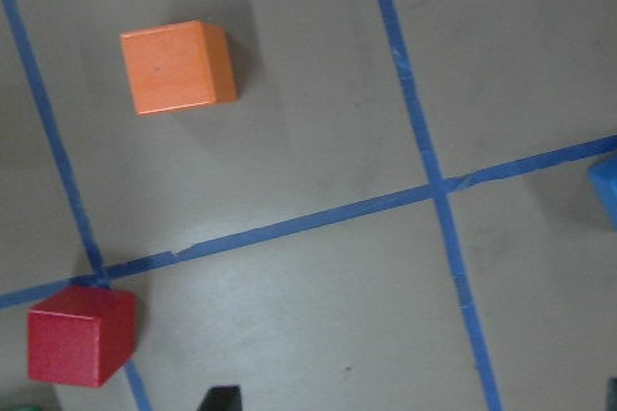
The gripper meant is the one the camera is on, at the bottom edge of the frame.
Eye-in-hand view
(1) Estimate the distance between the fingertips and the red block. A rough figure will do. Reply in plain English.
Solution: The distance from the fingertips to the red block is 30 cm.
